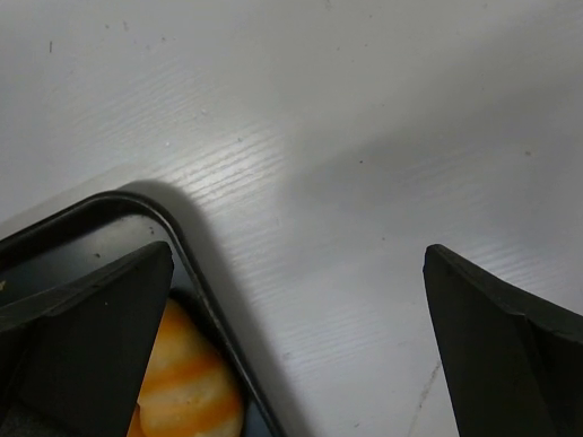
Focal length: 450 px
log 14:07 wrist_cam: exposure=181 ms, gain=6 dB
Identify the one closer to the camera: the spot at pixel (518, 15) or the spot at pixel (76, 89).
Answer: the spot at pixel (518, 15)
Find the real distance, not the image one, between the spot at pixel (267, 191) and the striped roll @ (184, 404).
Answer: 125 mm
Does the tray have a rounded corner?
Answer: Yes, it does.
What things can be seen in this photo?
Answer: A black tray, an orange and pale striped object, two dark gripper fingers and a whitish surface are in view.
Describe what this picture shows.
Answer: Two dark gripper fingers reach over a pale, speckled surface, with a black-rimmed tray holding something orange and pale striped at the lower left.
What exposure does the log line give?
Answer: The log gives an exposure of 181 ms.
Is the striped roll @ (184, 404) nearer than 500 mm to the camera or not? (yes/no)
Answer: yes
